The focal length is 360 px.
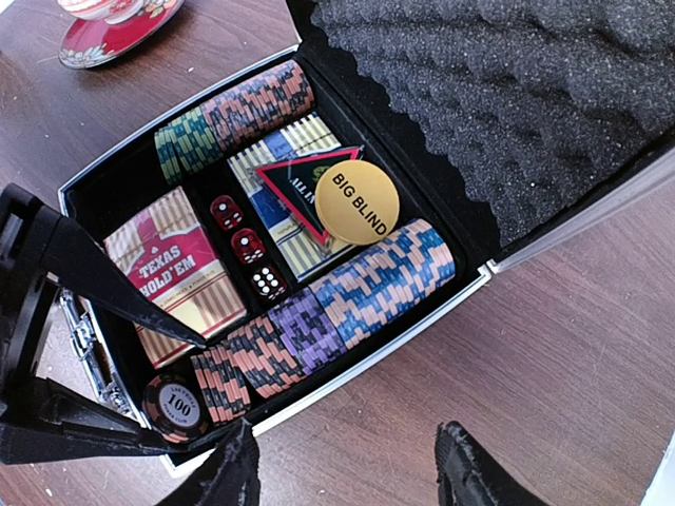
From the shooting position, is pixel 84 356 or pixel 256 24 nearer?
pixel 84 356

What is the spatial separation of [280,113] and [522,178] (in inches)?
5.97

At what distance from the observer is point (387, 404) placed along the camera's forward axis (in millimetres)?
194

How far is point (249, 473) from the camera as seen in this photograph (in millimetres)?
82

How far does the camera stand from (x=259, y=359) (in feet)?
0.518

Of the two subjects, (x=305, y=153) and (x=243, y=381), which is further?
(x=305, y=153)

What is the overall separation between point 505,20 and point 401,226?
0.133 meters

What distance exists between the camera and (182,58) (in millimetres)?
269

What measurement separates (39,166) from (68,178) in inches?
2.00

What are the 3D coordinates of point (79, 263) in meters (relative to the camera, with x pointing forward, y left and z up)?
(0.103, 0.093, -0.004)

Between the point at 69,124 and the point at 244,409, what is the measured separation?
0.298 meters

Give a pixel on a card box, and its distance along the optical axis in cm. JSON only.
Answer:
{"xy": [174, 269], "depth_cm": 18.8}

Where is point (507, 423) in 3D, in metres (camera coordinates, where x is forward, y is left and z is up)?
(0.189, -0.103, -0.107)

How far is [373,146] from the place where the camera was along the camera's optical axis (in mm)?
196

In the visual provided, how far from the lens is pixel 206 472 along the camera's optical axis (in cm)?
6.4

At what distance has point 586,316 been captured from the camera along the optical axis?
0.207 m

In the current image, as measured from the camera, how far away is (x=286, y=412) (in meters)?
0.161

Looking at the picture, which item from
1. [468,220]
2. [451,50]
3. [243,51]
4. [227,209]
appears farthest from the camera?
[243,51]
